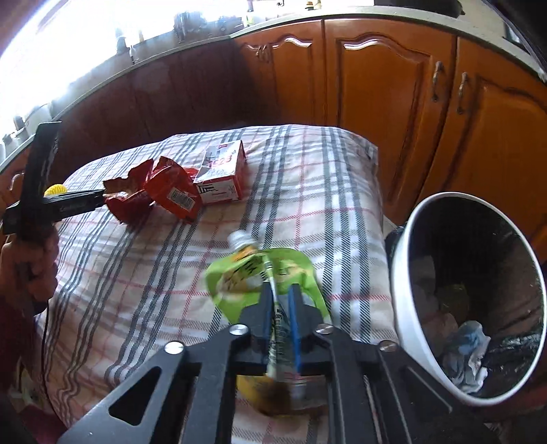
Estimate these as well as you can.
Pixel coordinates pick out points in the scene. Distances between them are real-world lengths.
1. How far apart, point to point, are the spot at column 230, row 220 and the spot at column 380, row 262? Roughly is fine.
0.14 metres
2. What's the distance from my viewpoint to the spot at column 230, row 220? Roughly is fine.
0.20 metres
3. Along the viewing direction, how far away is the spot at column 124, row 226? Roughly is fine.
0.22 metres
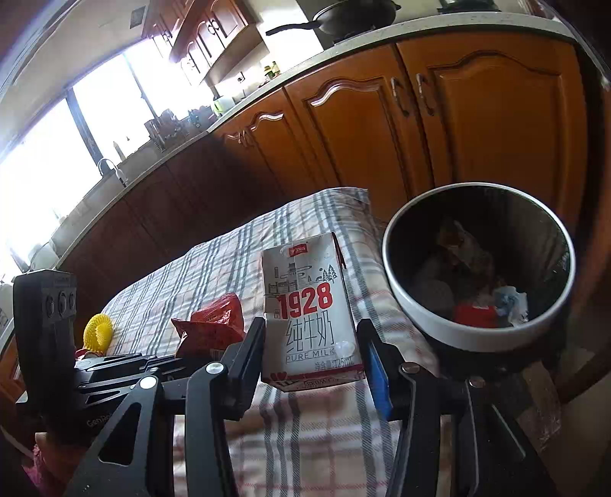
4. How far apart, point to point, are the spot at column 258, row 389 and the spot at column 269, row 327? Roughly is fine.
0.11 metres
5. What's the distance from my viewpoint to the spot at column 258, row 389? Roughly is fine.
0.18 metres
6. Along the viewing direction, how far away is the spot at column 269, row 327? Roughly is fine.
0.11 metres
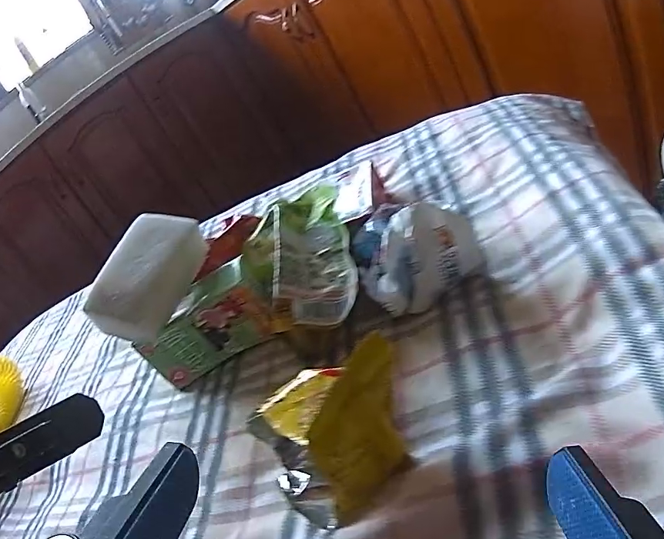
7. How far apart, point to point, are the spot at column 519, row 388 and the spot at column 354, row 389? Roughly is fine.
0.07 metres
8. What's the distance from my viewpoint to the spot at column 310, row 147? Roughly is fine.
1.59 metres
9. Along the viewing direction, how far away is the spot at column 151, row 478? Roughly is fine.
0.09 metres
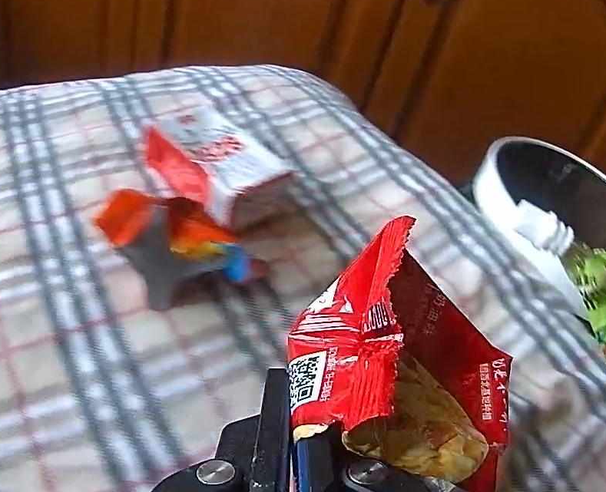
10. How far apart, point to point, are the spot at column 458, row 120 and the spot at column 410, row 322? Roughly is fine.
0.71 metres
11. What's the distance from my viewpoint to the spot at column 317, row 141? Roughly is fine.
0.34 metres
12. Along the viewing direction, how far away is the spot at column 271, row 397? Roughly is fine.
0.10 metres
